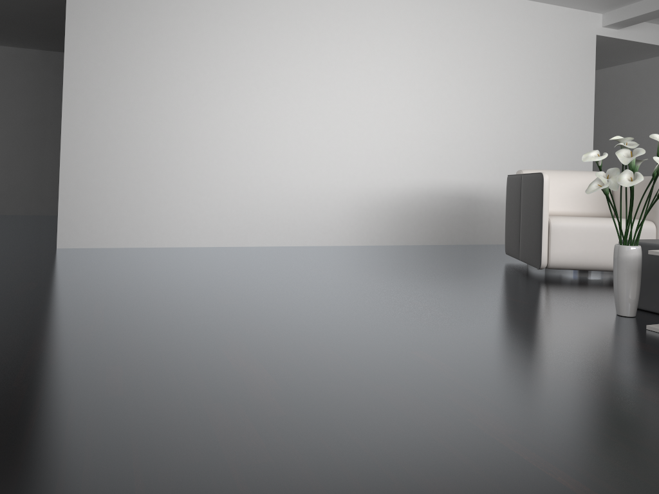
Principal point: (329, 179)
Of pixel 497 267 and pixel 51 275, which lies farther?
pixel 497 267

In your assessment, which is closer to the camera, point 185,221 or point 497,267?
point 497,267

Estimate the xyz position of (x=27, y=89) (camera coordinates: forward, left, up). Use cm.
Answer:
(770, 410, 121)

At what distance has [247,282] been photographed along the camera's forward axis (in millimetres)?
3023

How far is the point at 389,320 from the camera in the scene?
2.26 meters

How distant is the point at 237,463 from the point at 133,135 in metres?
3.71

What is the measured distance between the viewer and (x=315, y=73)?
16.3ft

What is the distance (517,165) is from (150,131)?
3567 mm

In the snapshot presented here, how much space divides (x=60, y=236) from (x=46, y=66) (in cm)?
448

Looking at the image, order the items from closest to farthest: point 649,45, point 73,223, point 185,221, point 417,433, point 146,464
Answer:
point 146,464 → point 417,433 → point 73,223 → point 185,221 → point 649,45

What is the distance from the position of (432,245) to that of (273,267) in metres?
2.22

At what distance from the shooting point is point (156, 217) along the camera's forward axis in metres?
4.47

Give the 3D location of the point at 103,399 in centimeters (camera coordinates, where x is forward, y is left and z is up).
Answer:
(136, 54, -53)

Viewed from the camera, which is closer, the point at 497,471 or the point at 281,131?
the point at 497,471

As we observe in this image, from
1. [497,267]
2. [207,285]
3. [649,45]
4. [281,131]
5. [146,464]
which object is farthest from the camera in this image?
[649,45]

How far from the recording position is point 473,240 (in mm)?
5564

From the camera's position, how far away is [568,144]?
600cm

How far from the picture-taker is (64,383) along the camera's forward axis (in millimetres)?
1460

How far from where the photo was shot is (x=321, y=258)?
4107 mm

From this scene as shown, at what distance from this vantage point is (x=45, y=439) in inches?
45.1

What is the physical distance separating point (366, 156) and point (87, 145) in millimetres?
2332

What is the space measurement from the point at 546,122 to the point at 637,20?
1.43 meters

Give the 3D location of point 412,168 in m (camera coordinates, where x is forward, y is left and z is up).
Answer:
(5.31, -0.78, 0.10)
